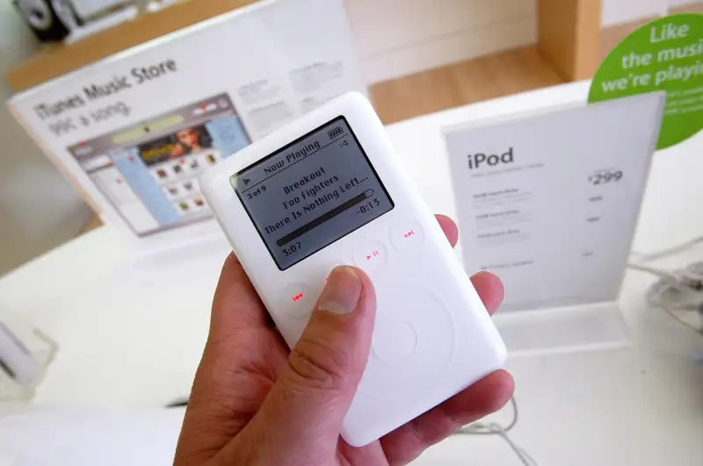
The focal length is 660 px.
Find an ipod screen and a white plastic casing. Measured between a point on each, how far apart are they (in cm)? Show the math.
Ipod screen: at (312, 192), depth ≈ 20.8 cm
White plastic casing: at (401, 275), depth ≈ 20.7 cm
Offset in the image plane ≈ 3.8 cm
Depth offset = 20.8 - 20.7 = 0.1 cm
Total distance = √(offset in the image plane² + depth offset²) = √(3.8² + 0.1²) = 3.8 cm
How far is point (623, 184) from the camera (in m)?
0.220
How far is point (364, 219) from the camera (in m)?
0.208
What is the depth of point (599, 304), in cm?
26.2
